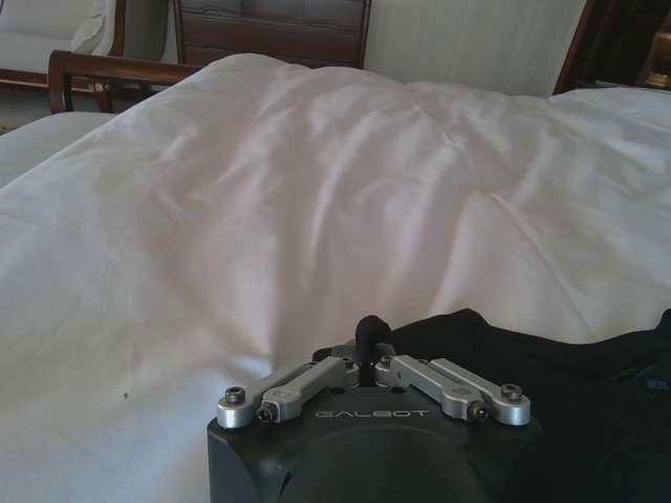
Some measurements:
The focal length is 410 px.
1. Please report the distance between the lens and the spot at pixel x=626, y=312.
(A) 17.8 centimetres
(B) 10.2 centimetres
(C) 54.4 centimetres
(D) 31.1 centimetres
D
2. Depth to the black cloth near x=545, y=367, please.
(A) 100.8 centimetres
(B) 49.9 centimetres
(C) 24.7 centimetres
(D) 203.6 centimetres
C
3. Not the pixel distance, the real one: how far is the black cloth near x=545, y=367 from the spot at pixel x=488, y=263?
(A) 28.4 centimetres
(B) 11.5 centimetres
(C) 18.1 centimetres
B
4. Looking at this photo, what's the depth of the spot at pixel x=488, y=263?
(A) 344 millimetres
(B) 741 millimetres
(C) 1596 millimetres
A
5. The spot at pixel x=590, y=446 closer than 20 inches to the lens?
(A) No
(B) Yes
B
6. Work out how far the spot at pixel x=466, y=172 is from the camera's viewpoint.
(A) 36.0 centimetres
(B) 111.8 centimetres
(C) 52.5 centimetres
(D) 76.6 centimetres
C
